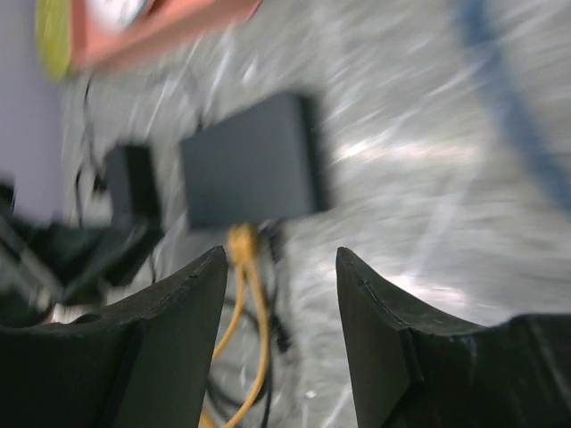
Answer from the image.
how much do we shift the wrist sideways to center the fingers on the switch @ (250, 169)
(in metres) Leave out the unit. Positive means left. 0.032
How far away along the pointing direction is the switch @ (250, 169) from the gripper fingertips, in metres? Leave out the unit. 0.136
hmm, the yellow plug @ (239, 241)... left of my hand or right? left
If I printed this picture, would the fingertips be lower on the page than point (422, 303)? no
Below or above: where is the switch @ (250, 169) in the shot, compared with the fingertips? above
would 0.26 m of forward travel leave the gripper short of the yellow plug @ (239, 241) no
